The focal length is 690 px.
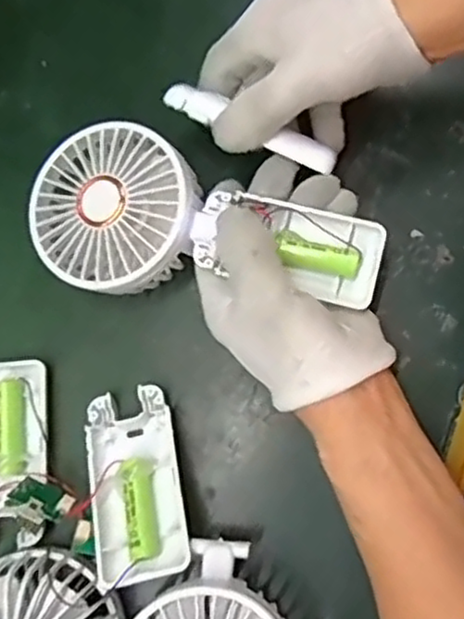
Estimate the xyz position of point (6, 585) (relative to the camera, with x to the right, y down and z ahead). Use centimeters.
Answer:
(-10.6, 13.2, 36.1)

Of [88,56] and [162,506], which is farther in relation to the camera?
[88,56]

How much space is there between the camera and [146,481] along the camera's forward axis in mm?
377

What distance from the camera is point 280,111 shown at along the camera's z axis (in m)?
0.330

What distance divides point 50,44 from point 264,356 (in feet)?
0.798

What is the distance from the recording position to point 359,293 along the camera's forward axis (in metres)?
0.350

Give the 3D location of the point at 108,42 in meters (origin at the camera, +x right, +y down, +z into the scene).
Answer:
(-0.074, -0.165, 0.424)

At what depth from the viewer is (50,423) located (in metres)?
0.394

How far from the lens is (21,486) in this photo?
37.6 cm

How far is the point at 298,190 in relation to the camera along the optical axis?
1.159 feet

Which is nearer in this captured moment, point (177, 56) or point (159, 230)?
point (159, 230)

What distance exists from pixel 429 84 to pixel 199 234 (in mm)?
176

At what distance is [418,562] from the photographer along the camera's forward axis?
31.8 cm

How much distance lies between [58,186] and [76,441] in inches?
5.39

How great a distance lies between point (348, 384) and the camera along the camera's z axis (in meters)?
0.319

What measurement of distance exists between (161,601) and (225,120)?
232mm

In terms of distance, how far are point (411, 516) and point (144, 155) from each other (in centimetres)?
22.1

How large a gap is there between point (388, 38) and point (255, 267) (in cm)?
12.3

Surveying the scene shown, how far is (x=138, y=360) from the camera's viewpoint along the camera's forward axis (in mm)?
404

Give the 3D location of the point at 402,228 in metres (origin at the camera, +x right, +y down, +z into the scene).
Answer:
(0.098, -0.047, 0.386)

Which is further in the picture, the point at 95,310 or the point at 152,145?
the point at 95,310
